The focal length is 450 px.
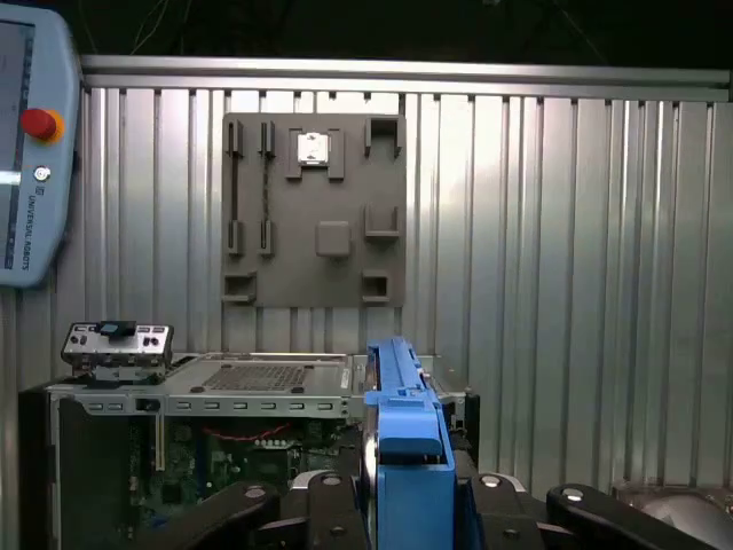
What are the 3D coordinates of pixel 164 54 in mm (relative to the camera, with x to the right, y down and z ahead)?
(-586, -655, 1302)

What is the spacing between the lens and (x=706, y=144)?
1.702 feet

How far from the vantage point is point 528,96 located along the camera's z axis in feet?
1.686

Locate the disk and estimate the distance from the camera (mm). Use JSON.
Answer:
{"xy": [401, 435], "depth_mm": 122}

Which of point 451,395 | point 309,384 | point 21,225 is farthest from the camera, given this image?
point 21,225

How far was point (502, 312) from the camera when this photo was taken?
0.521 meters

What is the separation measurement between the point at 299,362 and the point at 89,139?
34.8cm

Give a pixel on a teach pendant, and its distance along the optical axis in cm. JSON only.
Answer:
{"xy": [29, 150], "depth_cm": 47.0}

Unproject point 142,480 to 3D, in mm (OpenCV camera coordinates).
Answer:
(-253, 227, 508)

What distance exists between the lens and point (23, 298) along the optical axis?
51.5cm

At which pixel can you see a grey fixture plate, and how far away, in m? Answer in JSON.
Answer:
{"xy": [315, 211], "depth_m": 0.507}

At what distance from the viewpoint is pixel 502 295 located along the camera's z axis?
1.708ft

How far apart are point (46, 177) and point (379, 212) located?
356 millimetres

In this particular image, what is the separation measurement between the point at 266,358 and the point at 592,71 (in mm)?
487

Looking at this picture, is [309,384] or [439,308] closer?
[309,384]

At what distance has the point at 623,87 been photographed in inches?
20.20

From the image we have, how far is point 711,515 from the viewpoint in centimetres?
49.7

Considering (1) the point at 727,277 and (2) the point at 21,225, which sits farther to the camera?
(1) the point at 727,277

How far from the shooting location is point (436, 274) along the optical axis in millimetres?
519

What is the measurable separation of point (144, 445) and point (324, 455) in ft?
0.663
